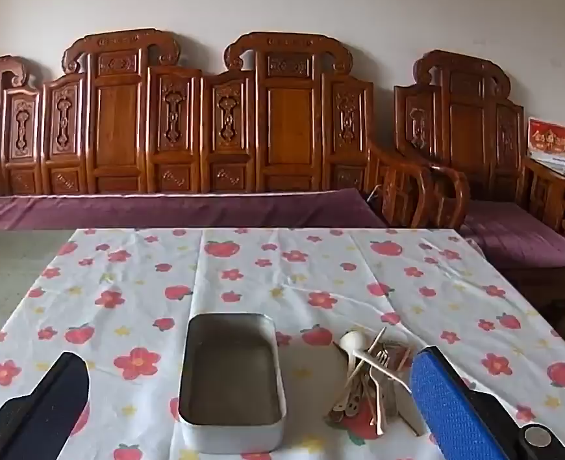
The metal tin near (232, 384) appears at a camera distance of 0.51 metres.
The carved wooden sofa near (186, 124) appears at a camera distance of 1.52 metres.
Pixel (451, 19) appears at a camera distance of 1.52 metres.
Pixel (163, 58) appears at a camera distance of 1.46 metres.
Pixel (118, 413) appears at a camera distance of 0.44 metres.
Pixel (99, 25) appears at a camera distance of 1.41 metres.
